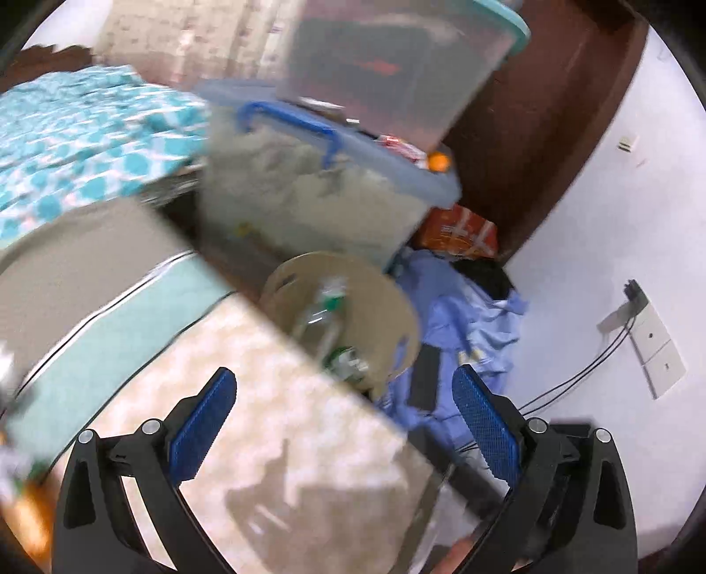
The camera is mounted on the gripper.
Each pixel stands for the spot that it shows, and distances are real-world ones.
<question>What is the Euclidean distance between point <443, 351> and point <242, 513>?</question>
<answer>62.2 cm</answer>
<question>Ranking point <543, 213> and point <251, 127> by distance from the camera, which comes out farther?</question>
<answer>Point <543, 213></answer>
<question>What depth does the camera see point <443, 351> at?</question>
<answer>66.6 cm</answer>
<question>I'm wondering how far point <251, 127> is from point <435, 216>.</question>
<answer>89.0 cm</answer>
<question>How far does point <362, 278> lie from the point of view of this shot?</question>
<answer>42.3 cm</answer>
<question>Point <435, 216> or point <568, 334>, farther from camera?</question>
<answer>Point <435, 216></answer>
